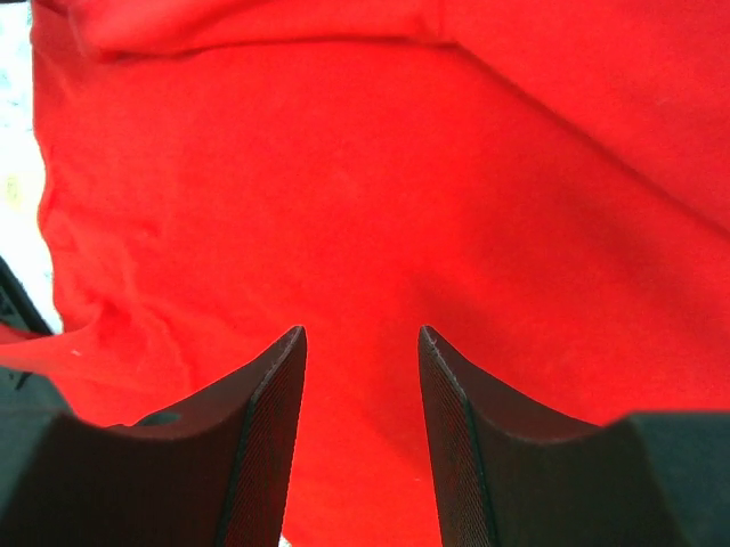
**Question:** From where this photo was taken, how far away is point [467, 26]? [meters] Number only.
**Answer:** 0.181

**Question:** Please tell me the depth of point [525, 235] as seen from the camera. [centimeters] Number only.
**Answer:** 18.4

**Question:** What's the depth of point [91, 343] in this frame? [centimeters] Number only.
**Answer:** 28.6

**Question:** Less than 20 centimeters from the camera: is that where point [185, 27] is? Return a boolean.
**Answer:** False

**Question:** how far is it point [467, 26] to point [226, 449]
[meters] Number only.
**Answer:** 0.183

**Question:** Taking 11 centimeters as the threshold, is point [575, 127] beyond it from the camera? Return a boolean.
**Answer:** True

